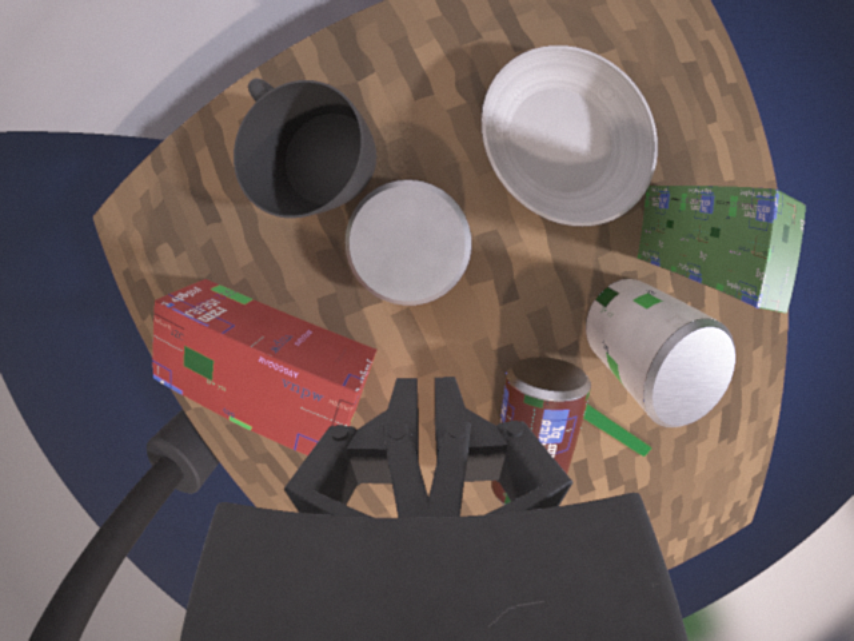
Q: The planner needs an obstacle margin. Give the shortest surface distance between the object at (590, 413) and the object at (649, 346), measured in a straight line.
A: 4.5 centimetres
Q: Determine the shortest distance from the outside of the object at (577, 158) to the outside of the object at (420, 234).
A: 3.2 centimetres
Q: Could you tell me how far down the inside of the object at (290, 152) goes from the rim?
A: 6.5 centimetres
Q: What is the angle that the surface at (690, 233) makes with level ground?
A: 90 degrees
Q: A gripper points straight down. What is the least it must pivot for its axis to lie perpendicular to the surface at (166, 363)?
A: 0 degrees
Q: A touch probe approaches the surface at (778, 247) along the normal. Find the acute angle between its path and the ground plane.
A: 90 degrees
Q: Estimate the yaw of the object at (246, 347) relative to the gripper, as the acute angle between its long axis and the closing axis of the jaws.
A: 22 degrees
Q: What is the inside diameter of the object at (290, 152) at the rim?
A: 8.2 centimetres
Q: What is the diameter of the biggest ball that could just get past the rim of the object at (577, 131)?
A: 12.4 centimetres
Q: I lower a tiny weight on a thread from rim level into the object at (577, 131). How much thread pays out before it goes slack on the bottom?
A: 3.1 centimetres
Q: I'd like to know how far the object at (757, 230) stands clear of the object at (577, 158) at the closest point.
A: 1.7 centimetres
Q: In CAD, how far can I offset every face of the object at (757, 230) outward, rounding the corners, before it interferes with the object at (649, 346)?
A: 1.7 centimetres
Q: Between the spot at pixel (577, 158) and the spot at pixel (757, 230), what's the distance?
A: 14.3 centimetres
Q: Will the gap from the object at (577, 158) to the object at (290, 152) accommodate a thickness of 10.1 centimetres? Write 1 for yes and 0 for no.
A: 0
